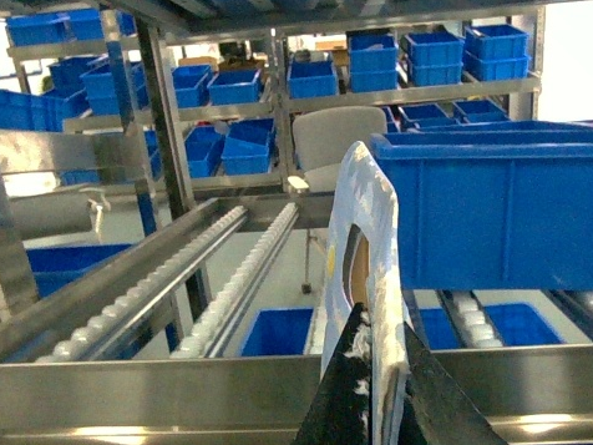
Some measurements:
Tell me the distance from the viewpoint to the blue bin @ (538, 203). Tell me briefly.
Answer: 56.7cm from the camera.
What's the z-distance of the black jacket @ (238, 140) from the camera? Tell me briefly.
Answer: I can't see the black jacket here.
